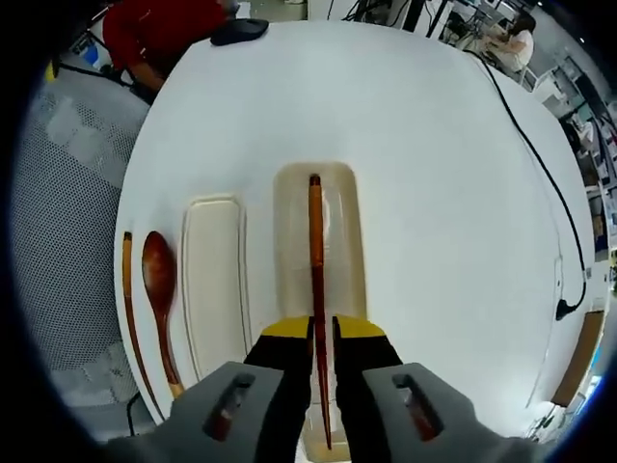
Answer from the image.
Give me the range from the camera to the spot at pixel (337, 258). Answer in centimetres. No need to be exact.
13cm or so.
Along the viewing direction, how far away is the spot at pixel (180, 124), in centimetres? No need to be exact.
Around 16cm.
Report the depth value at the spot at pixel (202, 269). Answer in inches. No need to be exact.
That's 5in.
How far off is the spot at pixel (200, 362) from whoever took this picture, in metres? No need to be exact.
It's about 0.12m away.
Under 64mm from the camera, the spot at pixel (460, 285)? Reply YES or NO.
NO
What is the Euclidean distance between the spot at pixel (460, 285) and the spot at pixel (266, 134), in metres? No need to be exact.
My estimate is 0.21m.
